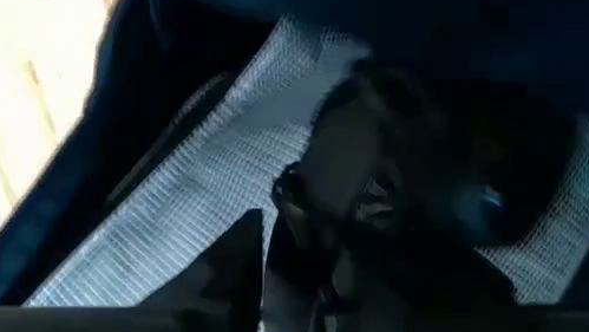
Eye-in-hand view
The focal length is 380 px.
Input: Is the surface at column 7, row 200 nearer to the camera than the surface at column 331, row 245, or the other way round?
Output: surface at column 331, row 245
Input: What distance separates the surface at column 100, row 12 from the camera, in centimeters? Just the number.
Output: 29.1
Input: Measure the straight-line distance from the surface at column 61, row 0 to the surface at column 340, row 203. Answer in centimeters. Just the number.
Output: 32.2
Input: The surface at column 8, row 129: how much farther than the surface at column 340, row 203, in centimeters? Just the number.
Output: 18.8
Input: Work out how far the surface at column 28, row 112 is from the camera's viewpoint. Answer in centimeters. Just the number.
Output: 28.4
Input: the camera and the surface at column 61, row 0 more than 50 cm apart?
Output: no
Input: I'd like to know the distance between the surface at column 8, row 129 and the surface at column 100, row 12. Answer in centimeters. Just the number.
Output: 11.8
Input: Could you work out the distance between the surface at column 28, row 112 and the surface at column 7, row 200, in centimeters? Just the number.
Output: 6.9
